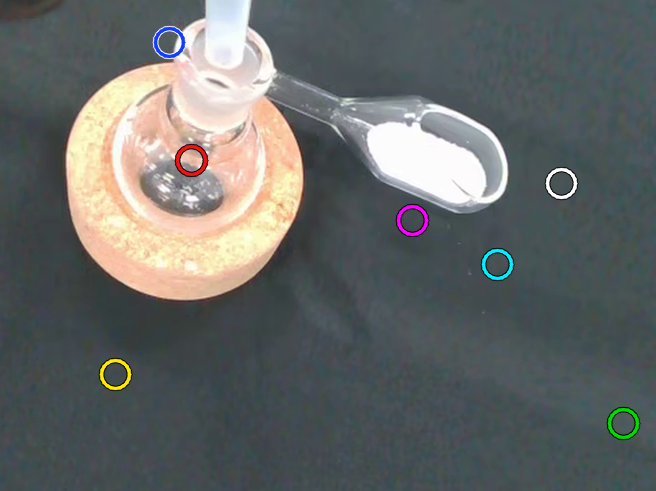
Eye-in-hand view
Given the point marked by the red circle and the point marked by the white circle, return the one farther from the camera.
point marked by the white circle
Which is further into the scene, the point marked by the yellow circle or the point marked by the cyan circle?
point marked by the cyan circle
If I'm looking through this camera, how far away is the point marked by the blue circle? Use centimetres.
31.7
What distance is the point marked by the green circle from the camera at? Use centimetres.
31.4
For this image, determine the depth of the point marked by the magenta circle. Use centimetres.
32.0
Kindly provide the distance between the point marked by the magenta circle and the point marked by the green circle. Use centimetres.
11.0
